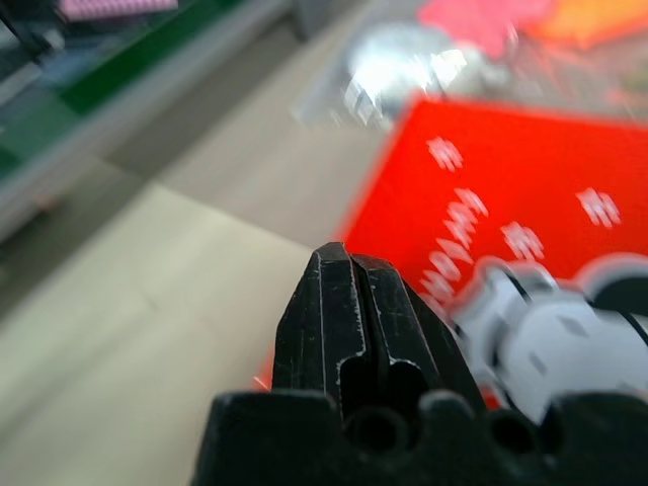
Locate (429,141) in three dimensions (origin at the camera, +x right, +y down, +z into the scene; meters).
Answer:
(0.050, -0.046, 0.182)

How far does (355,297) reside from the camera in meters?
0.072

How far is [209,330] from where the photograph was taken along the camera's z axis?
0.234 metres

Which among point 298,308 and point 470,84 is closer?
point 298,308

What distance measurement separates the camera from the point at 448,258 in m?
0.148

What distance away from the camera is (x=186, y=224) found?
0.298 metres

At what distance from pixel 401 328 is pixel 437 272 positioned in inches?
3.37

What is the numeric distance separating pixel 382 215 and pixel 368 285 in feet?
0.298

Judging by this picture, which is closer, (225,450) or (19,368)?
(225,450)

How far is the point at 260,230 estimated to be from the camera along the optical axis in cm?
27.8

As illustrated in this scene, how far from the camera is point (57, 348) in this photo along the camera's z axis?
249mm

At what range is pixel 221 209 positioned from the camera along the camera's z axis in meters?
0.303

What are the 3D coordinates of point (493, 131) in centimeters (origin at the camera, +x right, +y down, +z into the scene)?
(7.4, -4.8, 16.9)

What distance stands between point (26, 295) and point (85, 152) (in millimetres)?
110

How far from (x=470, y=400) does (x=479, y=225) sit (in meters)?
0.102

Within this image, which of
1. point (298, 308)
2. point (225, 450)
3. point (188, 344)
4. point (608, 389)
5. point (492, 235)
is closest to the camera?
point (225, 450)

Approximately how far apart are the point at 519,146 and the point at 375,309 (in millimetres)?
126

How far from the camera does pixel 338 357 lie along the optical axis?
0.061 metres

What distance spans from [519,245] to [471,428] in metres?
0.103

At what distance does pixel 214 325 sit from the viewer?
0.236 m

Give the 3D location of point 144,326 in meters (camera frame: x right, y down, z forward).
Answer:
(-0.109, 0.052, 0.247)

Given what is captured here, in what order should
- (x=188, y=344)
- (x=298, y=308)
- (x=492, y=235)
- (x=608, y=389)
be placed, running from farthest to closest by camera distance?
(x=188, y=344)
(x=492, y=235)
(x=608, y=389)
(x=298, y=308)

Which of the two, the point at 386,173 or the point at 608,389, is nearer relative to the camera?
the point at 608,389
